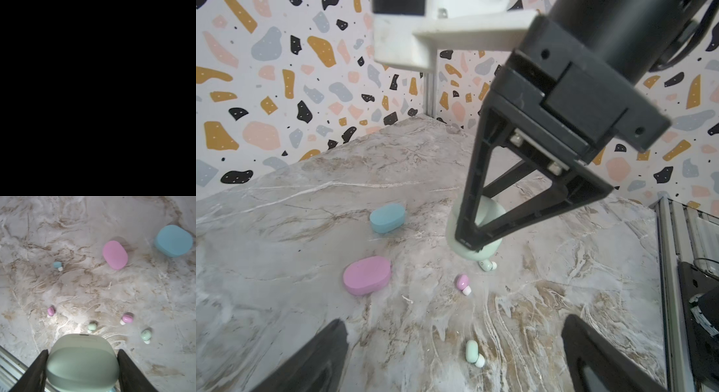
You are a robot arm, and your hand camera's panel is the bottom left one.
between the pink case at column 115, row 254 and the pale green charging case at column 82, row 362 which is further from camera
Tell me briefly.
The pink case.
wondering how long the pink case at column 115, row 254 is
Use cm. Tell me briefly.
Best guess, 6.0 centimetres.
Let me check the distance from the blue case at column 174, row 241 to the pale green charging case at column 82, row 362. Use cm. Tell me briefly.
Roughly 24.5 centimetres.
